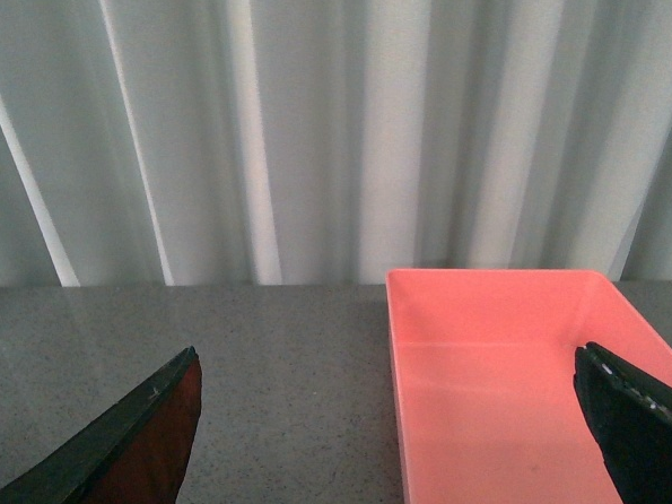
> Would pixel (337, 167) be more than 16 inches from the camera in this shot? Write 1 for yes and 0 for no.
1
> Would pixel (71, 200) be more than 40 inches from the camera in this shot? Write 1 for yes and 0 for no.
0
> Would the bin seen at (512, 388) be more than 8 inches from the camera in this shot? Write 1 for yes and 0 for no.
1
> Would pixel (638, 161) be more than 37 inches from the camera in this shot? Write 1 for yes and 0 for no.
0
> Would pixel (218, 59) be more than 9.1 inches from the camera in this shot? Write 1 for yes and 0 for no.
1
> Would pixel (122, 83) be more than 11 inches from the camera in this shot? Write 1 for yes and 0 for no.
1
